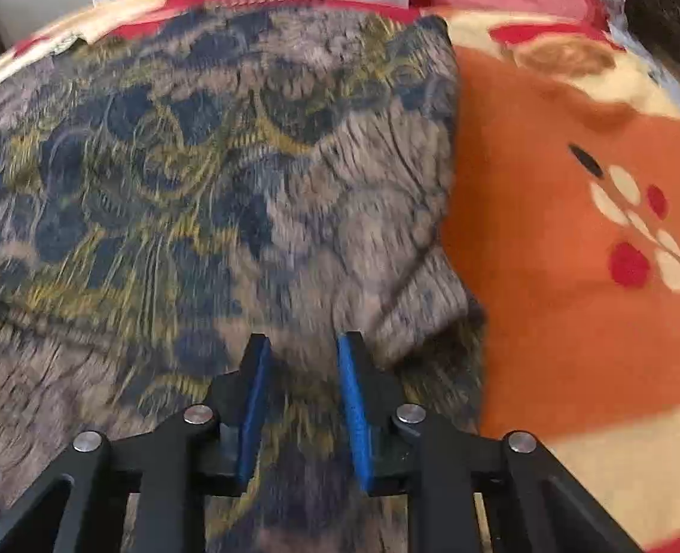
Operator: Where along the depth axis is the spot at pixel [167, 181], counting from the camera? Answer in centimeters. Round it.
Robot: Estimated at 14cm.
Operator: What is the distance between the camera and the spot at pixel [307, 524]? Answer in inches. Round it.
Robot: Around 4in.
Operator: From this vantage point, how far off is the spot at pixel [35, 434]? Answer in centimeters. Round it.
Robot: Depth: 10cm.
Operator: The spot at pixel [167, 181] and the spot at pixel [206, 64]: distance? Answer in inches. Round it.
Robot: The distance is about 3in.
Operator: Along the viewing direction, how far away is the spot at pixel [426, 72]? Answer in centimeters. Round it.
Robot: Roughly 16cm from the viewpoint.
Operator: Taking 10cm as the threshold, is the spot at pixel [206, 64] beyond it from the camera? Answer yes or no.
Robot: Yes
